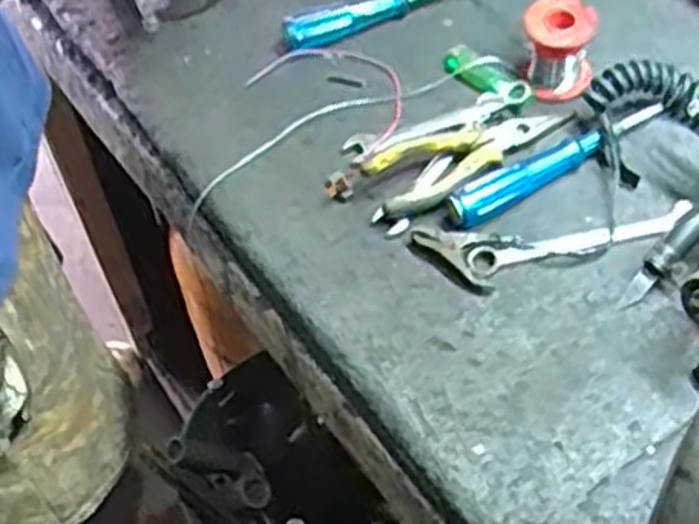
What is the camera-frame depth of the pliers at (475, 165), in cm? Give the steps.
Opposite edges: (385, 221), (549, 115)
Actual span parallel to the image plane ≈ 14.0 cm
Apparent span = √((549 - 385)² + (221 - 115)²) = 195 px
Focal length ≈ 920 px
Distance from the camera = focal length · actual span / apparent span = 920 · 14.0 / 195 = 66.1 cm
